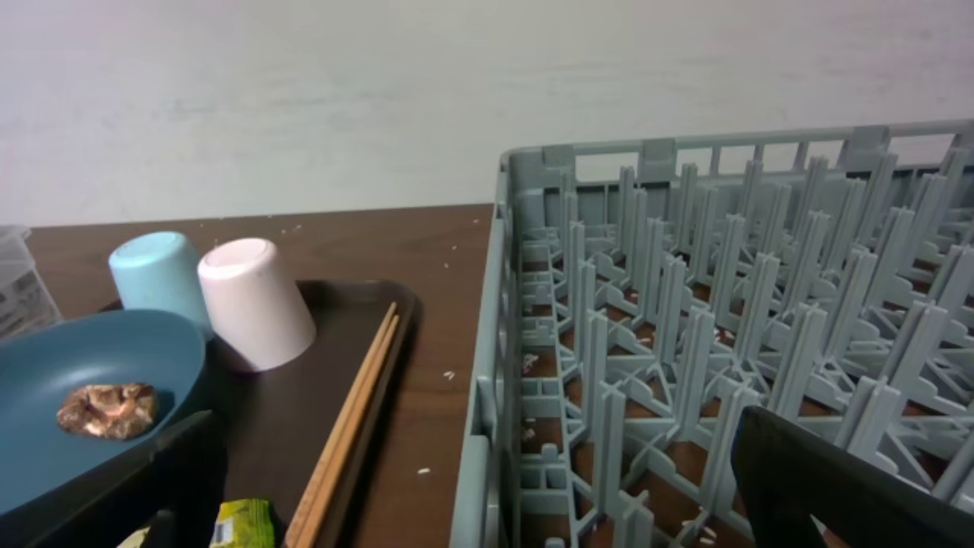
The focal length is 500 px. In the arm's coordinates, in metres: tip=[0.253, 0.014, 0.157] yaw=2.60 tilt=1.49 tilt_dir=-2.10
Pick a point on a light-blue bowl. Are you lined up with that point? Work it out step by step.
Light-blue bowl: pixel (127, 344)
Going straight down, the gripper lands: below the image
Error right in the image ≈ -0.285 m
Error up in the image ≈ 0.227 m
Image right, in the arm's axes = (cos(yaw), sin(yaw)) = (cos(2.60), sin(2.60)) = (-0.857, 0.516)
Image up, in the arm's axes = (-sin(yaw), cos(yaw)) = (-0.516, -0.857)
Move = error right * image right + error up * image up = -0.285 * (-0.857, 0.516) + 0.227 * (-0.516, -0.857) = (0.127, -0.342) m
New position = tip + move = (0.253, 0.014) + (0.127, -0.342) = (0.380, -0.328) m
Length of the move = sqrt(0.127^2 + (-0.342)^2) = 0.365 m
Lined up (within 0.02 m)? 0.365 >= 0.02, so no
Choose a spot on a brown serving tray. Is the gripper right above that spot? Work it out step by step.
Brown serving tray: pixel (282, 402)
Going straight down, the gripper lands: below the image
Error right in the image ≈ -0.160 m
Error up in the image ≈ 0.188 m
Image right, in the arm's axes = (cos(yaw), sin(yaw)) = (cos(2.60), sin(2.60)) = (-0.857, 0.516)
Image up, in the arm's axes = (-sin(yaw), cos(yaw)) = (-0.516, -0.857)
Move = error right * image right + error up * image up = -0.160 * (-0.857, 0.516) + 0.188 * (-0.516, -0.857) = (0.040, -0.244) m
New position = tip + move = (0.253, 0.014) + (0.040, -0.244) = (0.293, -0.230) m
Length of the move = sqrt(0.040^2 + (-0.244)^2) = 0.247 m
Lined up (within 0.02 m)? 0.247 >= 0.02, so no
